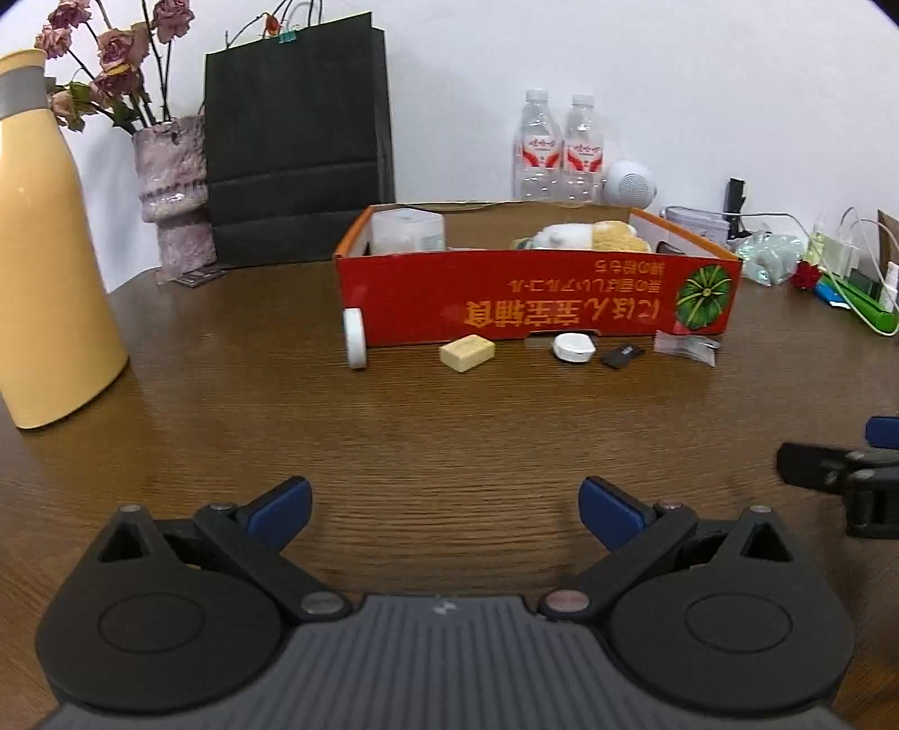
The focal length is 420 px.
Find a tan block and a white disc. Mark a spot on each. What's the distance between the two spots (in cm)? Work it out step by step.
Tan block: at (466, 351), depth ≈ 27.1 cm
White disc: at (355, 338), depth ≈ 25.6 cm
Difference in the image plane ≈ 7.0 cm
Depth difference = 27.1 − 25.6 = 1.5 cm
Distance = √(difference in the image plane² + depth difference²) = √(7.0² + 1.5²) = 7.2 cm
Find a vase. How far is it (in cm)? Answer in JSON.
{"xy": [173, 186], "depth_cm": 44.9}
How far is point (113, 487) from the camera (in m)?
0.178
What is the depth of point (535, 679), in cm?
4.3
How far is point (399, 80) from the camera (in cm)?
49.0
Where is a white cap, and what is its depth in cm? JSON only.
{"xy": [572, 347], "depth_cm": 27.3}
